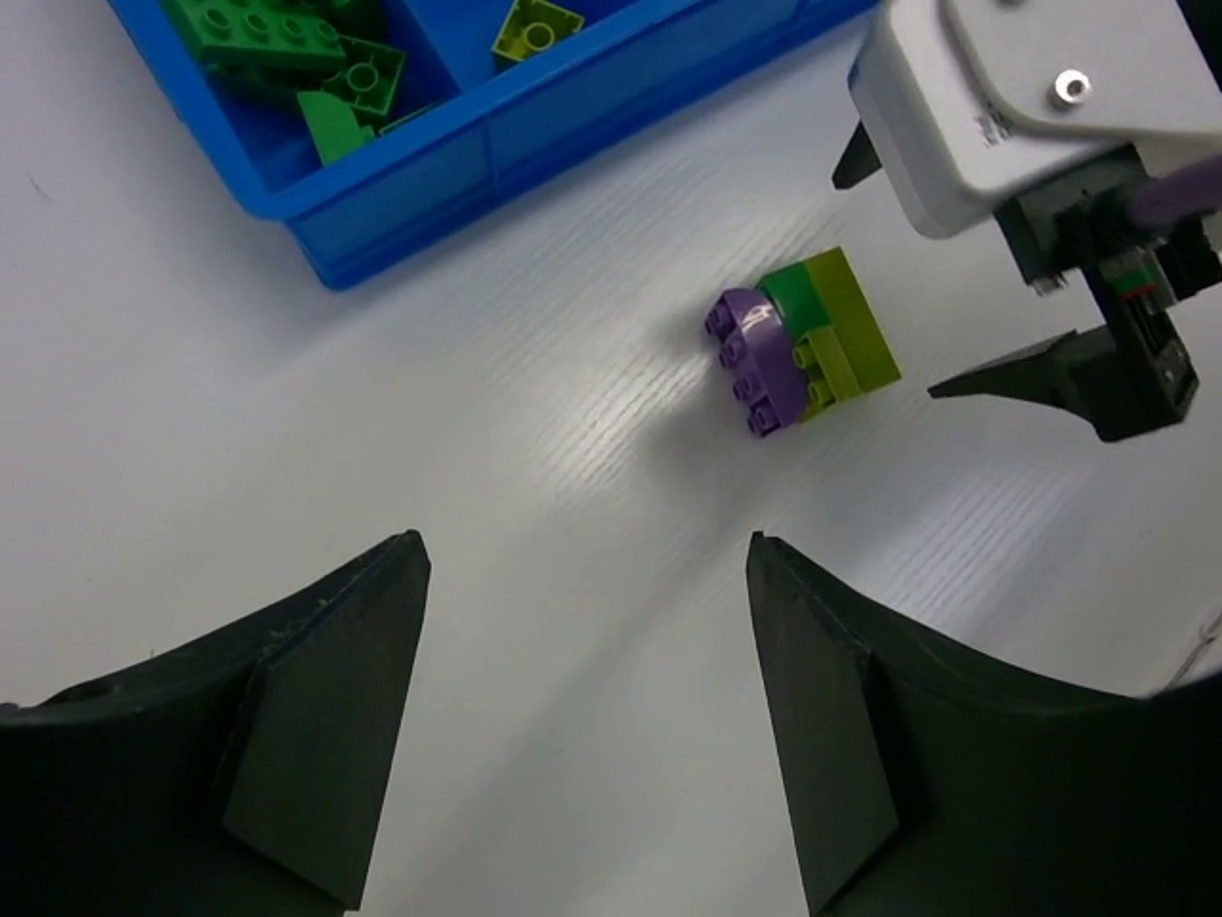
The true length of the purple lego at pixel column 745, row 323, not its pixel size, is six centimetres.
